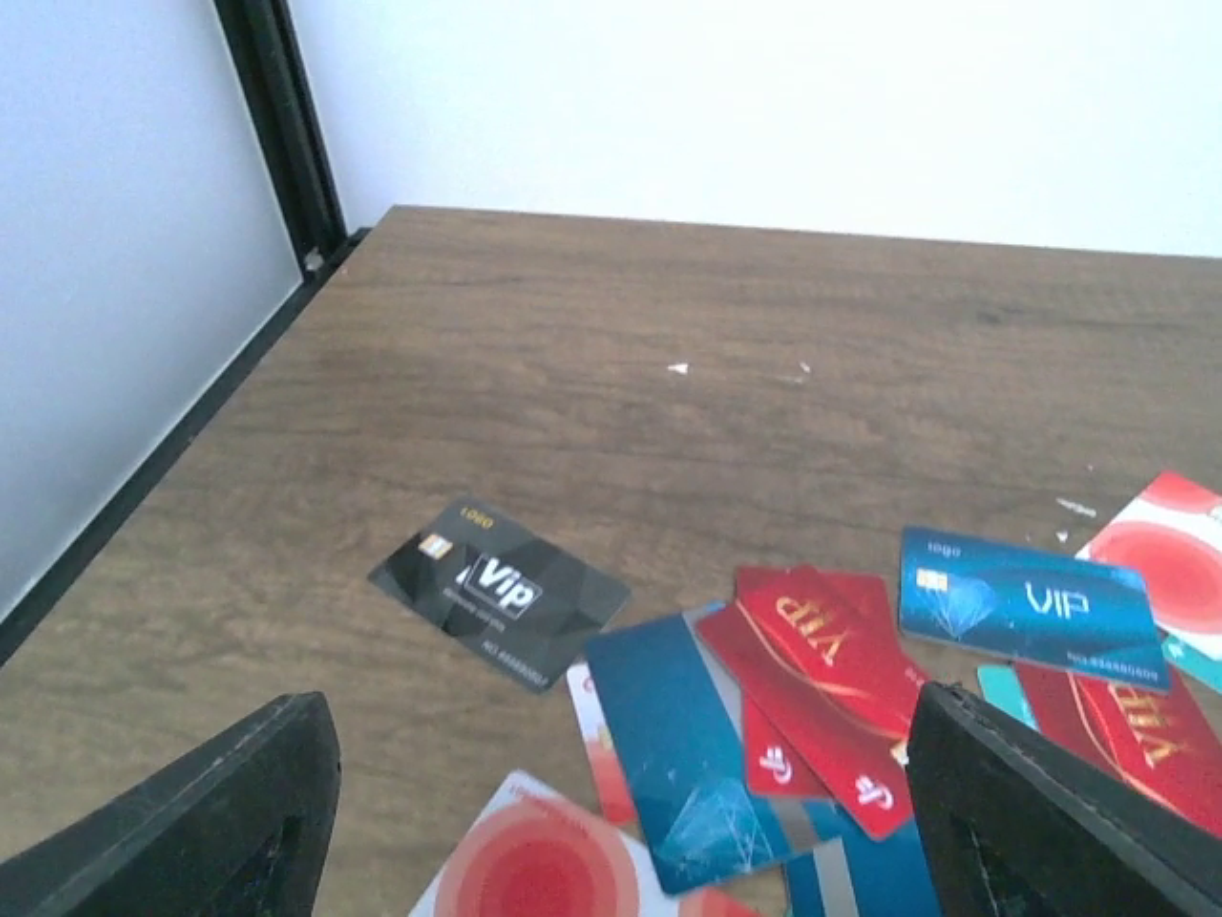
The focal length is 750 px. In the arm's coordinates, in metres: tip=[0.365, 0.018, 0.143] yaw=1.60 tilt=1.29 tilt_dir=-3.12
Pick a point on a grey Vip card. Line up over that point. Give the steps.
Grey Vip card: pixel (478, 574)
Going straight down, the gripper lands: below the picture
Offset right in the picture ≈ -0.052 m
Offset up in the picture ≈ 0.138 m
Picture right, in the arm's axes = (cos(yaw), sin(yaw)) = (cos(1.60), sin(1.60)) = (-0.029, 1.000)
Picture up, in the arm's axes = (-sin(yaw), cos(yaw)) = (-1.000, -0.029)
Move = offset right × picture right + offset up × picture up = -0.052 × (-0.029, 1.000) + 0.138 × (-1.000, -0.029) = (-0.136, -0.056) m
Target = tip + move = (0.365, 0.018) + (-0.136, -0.056) = (0.229, -0.038) m
Distance to move = √((-0.136)² + (-0.056)²) = 0.147 m
Lined up already (within 0.02 m)? 0.147 ≥ 0.02, so no
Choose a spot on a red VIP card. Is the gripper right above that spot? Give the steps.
Red VIP card: pixel (842, 749)
Going straight down, the gripper lands: below the picture
Offset right in the picture ≈ 0.068 m
Offset up in the picture ≈ 0.066 m
Picture right, in the arm's axes = (cos(yaw), sin(yaw)) = (cos(1.60), sin(1.60)) = (-0.029, 1.000)
Picture up, in the arm's axes = (-sin(yaw), cos(yaw)) = (-1.000, -0.029)
Move = offset right × picture right + offset up × picture up = 0.068 × (-0.029, 1.000) + 0.066 × (-1.000, -0.029) = (-0.068, 0.066) m
Target = tip + move = (0.365, 0.018) + (-0.068, 0.066) = (0.297, 0.084) m
Distance to move = √((-0.068)² + 0.066²) = 0.095 m
Lined up (within 0.02 m)? 0.095 ≥ 0.02, so no
